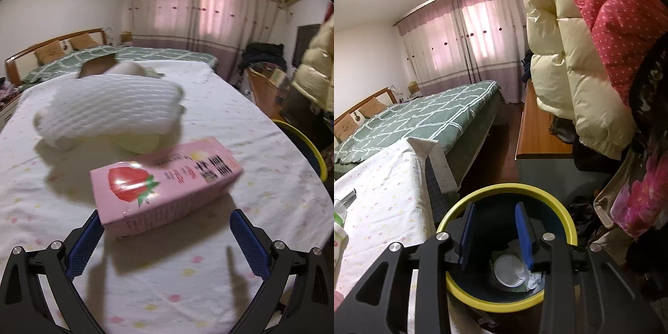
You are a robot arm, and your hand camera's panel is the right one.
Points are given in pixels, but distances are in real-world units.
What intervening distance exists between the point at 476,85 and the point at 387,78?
210.9 cm

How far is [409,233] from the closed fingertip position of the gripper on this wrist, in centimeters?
17.0

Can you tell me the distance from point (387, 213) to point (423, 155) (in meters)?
0.265

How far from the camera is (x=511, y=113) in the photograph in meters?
2.526

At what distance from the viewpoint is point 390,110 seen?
6.493 ft

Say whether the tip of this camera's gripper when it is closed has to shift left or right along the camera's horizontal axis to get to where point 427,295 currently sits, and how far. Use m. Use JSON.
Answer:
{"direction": "left", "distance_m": 0.022}

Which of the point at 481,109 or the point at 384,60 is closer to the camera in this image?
the point at 481,109

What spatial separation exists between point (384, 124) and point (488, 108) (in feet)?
4.532

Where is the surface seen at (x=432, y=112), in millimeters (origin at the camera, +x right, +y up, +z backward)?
(-628, 505, -1296)

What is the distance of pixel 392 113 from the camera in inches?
74.40

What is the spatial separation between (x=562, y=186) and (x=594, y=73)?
54.5 cm

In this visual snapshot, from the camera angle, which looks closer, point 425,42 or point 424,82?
point 425,42

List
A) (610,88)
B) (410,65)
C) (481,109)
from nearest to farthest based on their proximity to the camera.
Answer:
(610,88) → (481,109) → (410,65)

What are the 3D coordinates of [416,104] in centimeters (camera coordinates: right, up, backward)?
(-115.8, 87.0, -184.6)

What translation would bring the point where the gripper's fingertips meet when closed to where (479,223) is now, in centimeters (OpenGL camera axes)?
(-4.3, -8.6, -19.9)

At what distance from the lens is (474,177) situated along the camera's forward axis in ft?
5.004

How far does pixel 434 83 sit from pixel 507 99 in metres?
1.562

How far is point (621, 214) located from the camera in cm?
18.7

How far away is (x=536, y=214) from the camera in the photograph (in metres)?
0.303

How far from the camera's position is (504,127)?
2.250m

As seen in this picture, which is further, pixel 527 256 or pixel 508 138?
pixel 508 138

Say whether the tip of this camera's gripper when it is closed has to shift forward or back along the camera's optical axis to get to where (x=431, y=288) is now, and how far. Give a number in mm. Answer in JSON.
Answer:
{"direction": "back", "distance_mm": 87}

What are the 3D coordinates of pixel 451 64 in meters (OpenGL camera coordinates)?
(-0.916, 1.951, -2.429)

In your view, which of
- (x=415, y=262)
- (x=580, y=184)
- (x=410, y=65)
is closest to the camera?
(x=415, y=262)

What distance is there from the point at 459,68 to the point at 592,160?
2.975 metres

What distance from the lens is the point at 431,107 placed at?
1487 millimetres

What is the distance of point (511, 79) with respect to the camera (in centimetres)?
242.8
